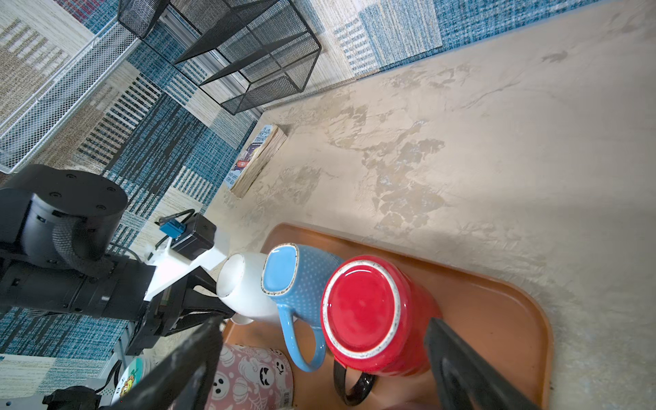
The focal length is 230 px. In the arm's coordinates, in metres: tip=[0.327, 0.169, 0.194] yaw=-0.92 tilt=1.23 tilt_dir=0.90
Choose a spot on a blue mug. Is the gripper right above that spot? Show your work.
Blue mug: pixel (299, 268)
Where the gripper would land: (407, 360)
Gap right in the picture ≈ -0.076 m
Gap up in the picture ≈ 0.072 m
Picture right, in the arm's axes = (cos(yaw), sin(yaw)) = (cos(-0.92), sin(-0.92)) = (0.606, -0.796)
Picture up, in the arm's axes = (-sin(yaw), cos(yaw)) = (0.796, 0.606)
Move = gap right × picture right + gap up × picture up = -0.076 × (0.606, -0.796) + 0.072 × (0.796, 0.606) = (0.011, 0.104) m
New position = tip + move = (0.327, 0.169) + (0.011, 0.104) = (0.338, 0.273) m
Distance to move = √(0.011² + 0.104²) = 0.105 m
Lined up (within 0.02 m)? 0.105 ≥ 0.02, so no
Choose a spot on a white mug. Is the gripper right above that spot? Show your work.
White mug: pixel (240, 292)
Where the gripper would land: (407, 360)
Gap right in the picture ≈ -0.163 m
Gap up in the picture ≈ 0.069 m
Picture right, in the arm's axes = (cos(yaw), sin(yaw)) = (cos(-0.92), sin(-0.92)) = (0.606, -0.796)
Picture up, in the arm's axes = (-sin(yaw), cos(yaw)) = (0.796, 0.606)
Move = gap right × picture right + gap up × picture up = -0.163 × (0.606, -0.796) + 0.069 × (0.796, 0.606) = (-0.044, 0.172) m
New position = tip + move = (0.327, 0.169) + (-0.044, 0.172) = (0.283, 0.341) m
Distance to move = √((-0.044)² + 0.172²) = 0.178 m
Lined up (within 0.02 m)? 0.178 ≥ 0.02, so no
